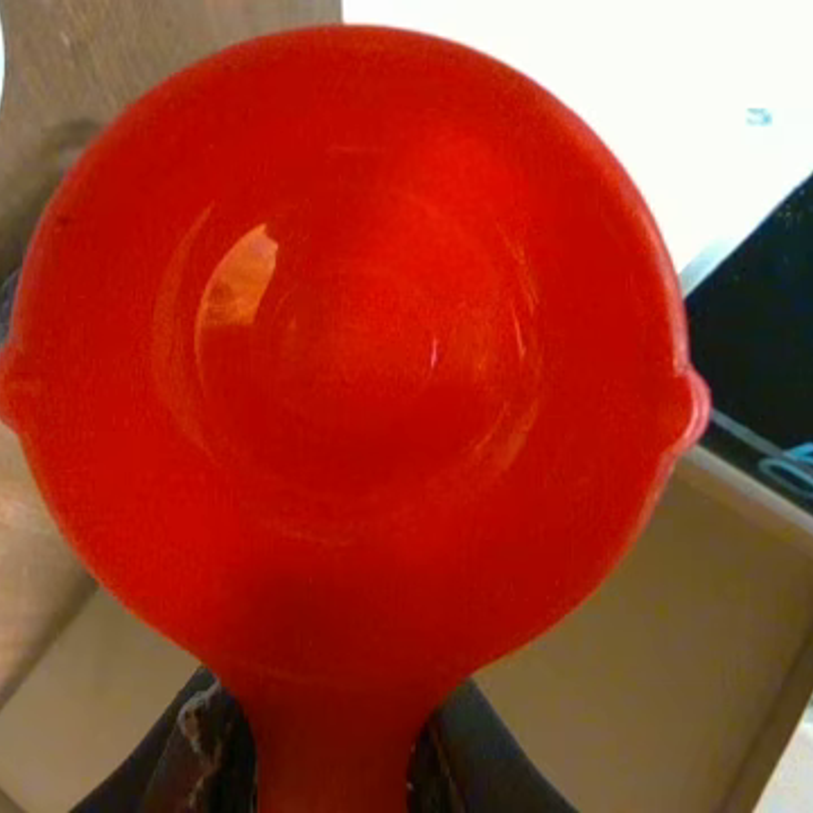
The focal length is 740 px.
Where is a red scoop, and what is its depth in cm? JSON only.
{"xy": [351, 396], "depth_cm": 8.5}
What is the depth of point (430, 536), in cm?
7.6
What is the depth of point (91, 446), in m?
0.073
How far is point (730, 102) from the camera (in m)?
0.485
